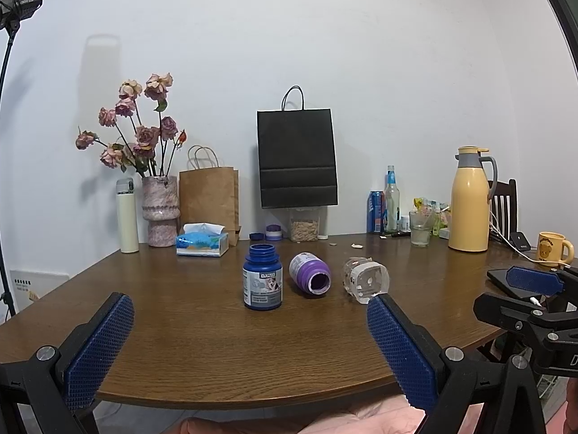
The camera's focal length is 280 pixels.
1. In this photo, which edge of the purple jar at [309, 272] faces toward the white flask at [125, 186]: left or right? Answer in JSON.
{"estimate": "left"}
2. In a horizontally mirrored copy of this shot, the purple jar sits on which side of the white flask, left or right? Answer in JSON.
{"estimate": "left"}
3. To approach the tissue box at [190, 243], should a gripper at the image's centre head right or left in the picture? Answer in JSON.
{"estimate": "left"}
